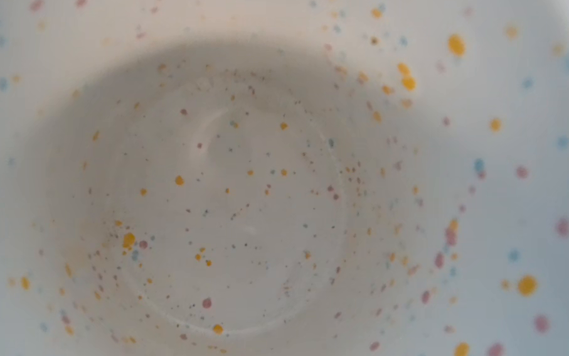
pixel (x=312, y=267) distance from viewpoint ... 0.139 m
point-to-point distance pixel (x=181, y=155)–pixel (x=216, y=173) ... 0.013 m
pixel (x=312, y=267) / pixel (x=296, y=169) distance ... 0.030 m
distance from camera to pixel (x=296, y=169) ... 0.139 m
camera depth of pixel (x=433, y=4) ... 0.057 m
